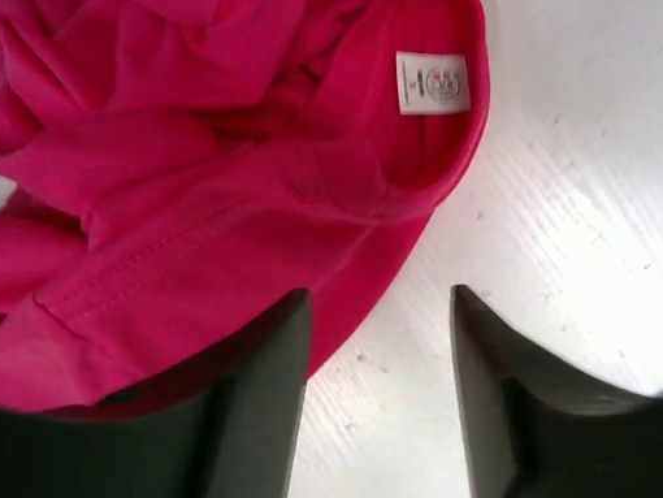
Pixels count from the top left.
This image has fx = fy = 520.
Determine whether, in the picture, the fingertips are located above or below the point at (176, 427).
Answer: Above.
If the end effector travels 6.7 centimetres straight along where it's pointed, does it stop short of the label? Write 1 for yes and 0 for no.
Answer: 1
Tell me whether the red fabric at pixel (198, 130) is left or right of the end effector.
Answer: Left.
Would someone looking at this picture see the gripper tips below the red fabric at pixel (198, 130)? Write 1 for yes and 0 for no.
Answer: 1.
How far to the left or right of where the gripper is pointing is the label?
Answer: 1.9 centimetres right.
